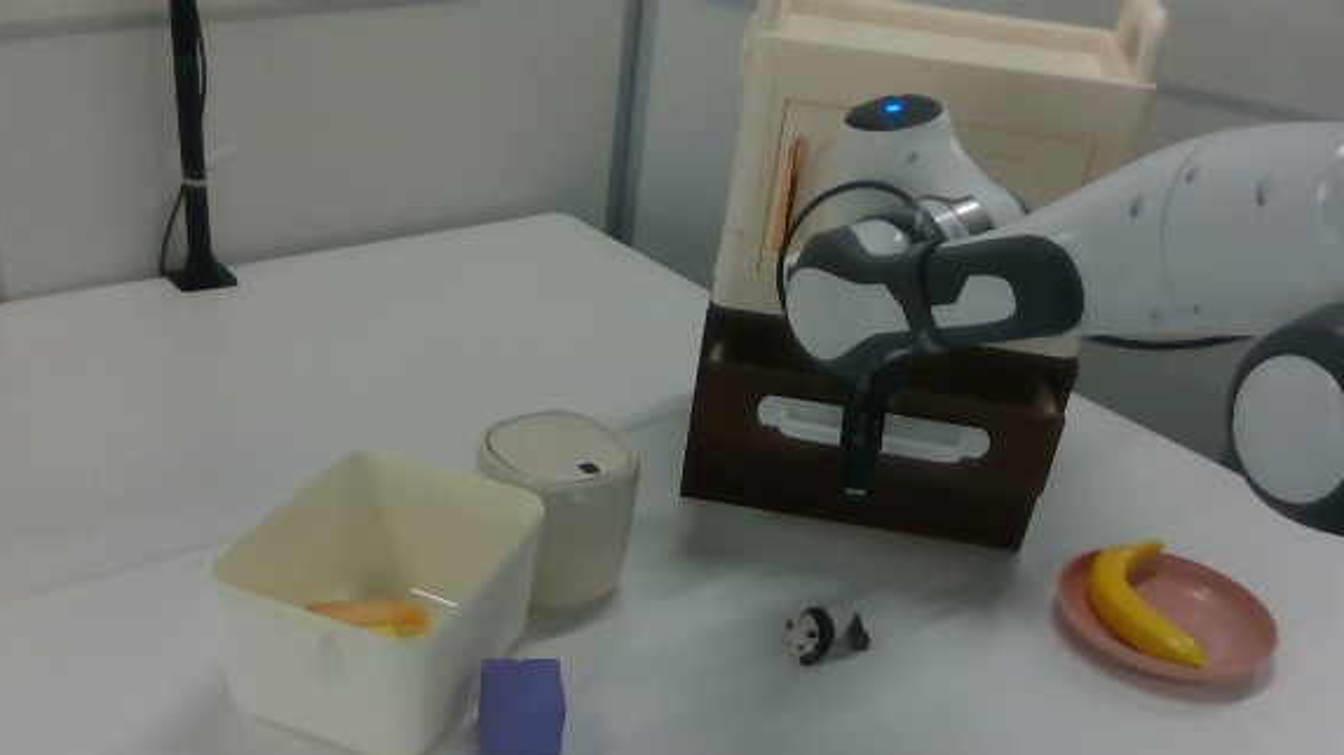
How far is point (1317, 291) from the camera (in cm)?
68.7
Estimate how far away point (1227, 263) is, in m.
0.715
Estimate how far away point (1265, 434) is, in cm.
64.1
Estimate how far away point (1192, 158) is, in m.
0.747
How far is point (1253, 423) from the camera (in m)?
0.647
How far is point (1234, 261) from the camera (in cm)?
71.1
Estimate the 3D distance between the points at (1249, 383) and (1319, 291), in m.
0.074
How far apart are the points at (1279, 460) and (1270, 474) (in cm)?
1.1
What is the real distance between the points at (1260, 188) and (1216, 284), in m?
0.052
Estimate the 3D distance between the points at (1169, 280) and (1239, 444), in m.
0.129
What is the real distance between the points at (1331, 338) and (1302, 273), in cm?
7.9
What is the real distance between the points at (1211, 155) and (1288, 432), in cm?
18.6
